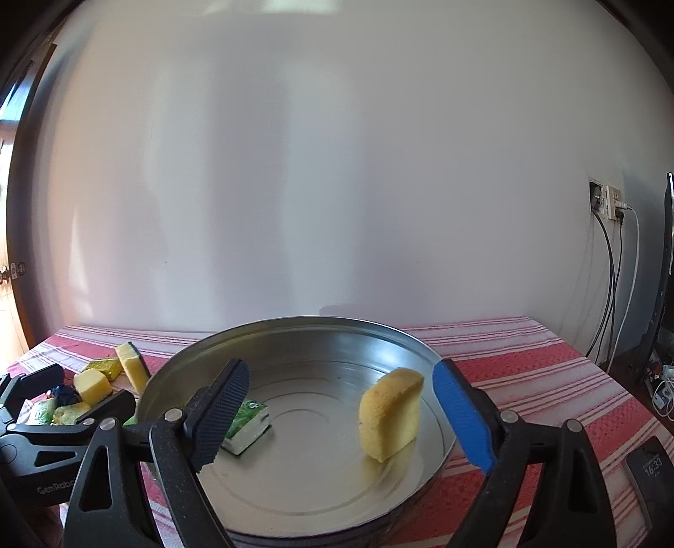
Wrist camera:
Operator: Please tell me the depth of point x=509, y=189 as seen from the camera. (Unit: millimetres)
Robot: 356 millimetres
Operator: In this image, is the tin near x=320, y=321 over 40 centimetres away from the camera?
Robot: no
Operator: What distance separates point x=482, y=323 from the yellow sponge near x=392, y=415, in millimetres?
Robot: 336 millimetres
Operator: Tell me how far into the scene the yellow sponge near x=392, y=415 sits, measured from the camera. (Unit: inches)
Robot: 6.4 inches
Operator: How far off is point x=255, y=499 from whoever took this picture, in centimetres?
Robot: 13.6 centimetres
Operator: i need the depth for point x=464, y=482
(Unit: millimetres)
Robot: 143 millimetres
